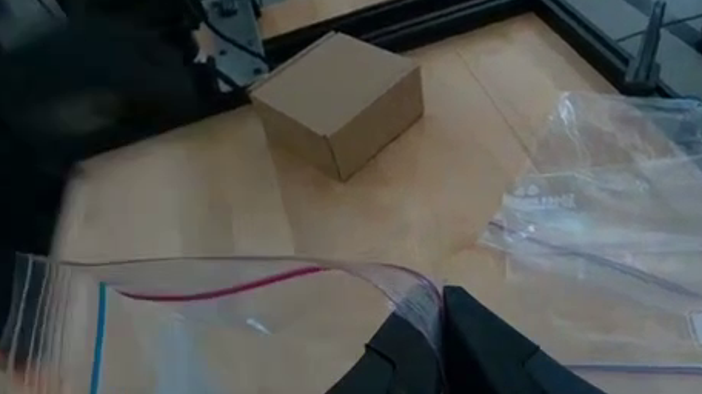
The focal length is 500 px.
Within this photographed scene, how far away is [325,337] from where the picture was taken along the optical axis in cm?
32.1

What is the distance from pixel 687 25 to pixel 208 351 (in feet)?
6.148

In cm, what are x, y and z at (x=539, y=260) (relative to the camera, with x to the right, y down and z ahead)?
(12.6, 4.3, 32.5)

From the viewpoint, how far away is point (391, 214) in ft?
1.252

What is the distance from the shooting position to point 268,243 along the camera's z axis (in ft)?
1.275

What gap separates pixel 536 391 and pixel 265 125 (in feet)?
1.367

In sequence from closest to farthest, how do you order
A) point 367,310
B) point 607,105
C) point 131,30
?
point 367,310, point 607,105, point 131,30

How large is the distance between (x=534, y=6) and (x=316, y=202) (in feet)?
1.032

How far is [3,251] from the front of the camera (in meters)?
0.200

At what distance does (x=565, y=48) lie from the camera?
46.8 cm

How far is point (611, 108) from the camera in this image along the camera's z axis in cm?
38.7

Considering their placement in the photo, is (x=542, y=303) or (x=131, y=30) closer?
(x=542, y=303)

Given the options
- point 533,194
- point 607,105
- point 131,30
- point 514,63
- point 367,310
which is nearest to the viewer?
point 367,310

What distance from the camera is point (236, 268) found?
1.246ft

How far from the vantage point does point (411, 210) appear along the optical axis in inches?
14.95

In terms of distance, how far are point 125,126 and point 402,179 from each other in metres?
0.285

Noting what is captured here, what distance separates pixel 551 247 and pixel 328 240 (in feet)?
0.525

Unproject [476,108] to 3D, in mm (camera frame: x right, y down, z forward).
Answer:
(112, -78, 440)

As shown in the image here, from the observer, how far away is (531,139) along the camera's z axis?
40.1 centimetres

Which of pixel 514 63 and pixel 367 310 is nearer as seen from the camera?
pixel 367 310

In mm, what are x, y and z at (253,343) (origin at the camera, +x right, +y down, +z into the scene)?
(-63, 97, 329)

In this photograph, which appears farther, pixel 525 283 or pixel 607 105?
pixel 607 105

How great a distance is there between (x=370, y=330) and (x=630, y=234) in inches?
7.24
